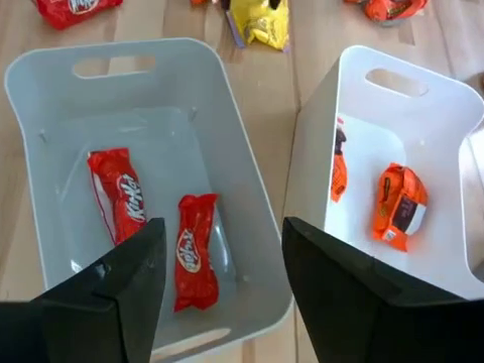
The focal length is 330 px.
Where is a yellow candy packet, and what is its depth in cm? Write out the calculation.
Location: (258, 21)
Edge pixels: (231, 25), (288, 25)
Size in the image = 288 − 231 = 57 px
Actual size ≈ 6.2 cm
Distance = focal length × actual size / size in the image = 330 × 6.2 / 57 = 35.9 cm
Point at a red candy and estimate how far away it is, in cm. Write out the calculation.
Location: (196, 280)
Edge pixels: (196, 196), (196, 307)
Size in the image = 307 − 196 = 111 px
Actual size ≈ 8.2 cm
Distance = focal length × actual size / size in the image = 330 × 8.2 / 111 = 24.4 cm
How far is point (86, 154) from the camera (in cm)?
26.4
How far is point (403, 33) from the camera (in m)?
0.401
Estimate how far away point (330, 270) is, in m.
0.078
